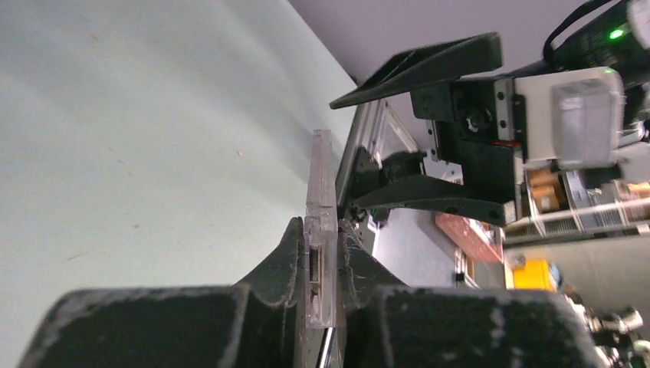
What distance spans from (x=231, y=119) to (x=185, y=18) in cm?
15.1

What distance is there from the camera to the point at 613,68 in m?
0.216

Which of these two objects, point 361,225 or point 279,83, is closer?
point 279,83

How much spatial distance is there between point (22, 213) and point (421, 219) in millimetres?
762

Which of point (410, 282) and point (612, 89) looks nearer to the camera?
point (612, 89)

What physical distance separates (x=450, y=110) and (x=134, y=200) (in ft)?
1.060

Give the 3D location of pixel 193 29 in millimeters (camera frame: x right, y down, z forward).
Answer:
(-187, -218, 458)

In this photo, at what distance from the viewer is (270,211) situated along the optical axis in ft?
1.587

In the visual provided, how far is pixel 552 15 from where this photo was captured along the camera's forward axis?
2.028 ft

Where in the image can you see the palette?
[321, 188]

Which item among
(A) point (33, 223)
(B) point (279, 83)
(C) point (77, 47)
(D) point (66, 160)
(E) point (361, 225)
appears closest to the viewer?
(A) point (33, 223)

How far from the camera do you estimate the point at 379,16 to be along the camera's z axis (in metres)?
0.693

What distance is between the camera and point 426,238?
84.7 centimetres

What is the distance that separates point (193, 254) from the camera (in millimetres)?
381

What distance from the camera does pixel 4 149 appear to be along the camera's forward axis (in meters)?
0.280

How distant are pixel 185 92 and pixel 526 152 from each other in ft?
1.281

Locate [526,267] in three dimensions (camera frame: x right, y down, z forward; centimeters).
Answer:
(239.2, 98.3, 391.9)

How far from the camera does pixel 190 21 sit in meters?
0.459
